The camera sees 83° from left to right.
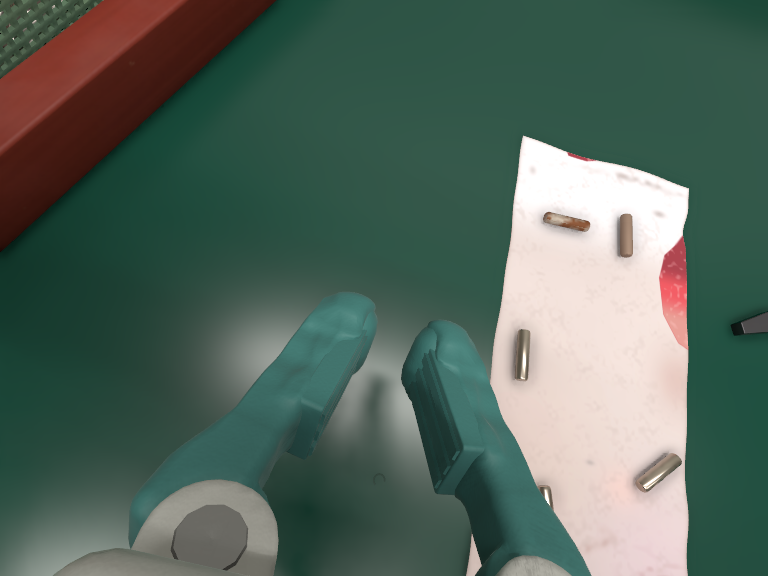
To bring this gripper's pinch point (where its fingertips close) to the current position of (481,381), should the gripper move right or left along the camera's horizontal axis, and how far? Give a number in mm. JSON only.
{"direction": "right", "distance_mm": 22}

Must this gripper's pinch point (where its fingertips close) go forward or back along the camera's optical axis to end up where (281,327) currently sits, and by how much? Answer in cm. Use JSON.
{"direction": "forward", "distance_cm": 7.5}

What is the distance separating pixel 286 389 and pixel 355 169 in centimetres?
16.3

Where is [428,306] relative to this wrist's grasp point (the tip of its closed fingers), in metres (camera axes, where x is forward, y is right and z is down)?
(0.087, 0.020, -0.005)

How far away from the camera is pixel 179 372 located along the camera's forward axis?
0.186 meters

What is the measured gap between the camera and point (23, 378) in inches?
6.98

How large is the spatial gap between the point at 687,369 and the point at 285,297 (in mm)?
202

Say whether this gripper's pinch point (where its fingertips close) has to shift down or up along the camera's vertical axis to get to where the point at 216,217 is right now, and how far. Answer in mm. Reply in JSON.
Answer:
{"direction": "up", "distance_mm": 48}

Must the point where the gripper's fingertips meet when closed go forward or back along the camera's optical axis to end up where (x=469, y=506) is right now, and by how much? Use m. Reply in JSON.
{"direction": "back", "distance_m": 0.034}

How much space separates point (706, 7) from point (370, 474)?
37.1 centimetres

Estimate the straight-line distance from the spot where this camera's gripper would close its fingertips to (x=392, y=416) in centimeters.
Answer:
8.2

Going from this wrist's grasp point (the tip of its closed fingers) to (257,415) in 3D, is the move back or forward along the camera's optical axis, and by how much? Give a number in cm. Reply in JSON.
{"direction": "back", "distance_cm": 4.4}

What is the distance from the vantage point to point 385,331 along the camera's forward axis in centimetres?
20.3

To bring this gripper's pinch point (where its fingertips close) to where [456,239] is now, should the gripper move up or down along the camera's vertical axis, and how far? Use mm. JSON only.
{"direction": "up", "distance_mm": 39}

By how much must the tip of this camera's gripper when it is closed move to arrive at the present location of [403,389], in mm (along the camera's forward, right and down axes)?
(74, 7, 32)

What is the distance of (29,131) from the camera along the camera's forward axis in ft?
0.553

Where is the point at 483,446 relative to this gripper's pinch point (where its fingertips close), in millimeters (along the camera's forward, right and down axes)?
(-35, 18, 18)

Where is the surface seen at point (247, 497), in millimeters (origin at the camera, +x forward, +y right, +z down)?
(63, -20, 31)

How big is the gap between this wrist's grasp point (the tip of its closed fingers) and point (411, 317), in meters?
0.085

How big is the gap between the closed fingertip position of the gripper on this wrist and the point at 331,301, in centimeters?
2.3
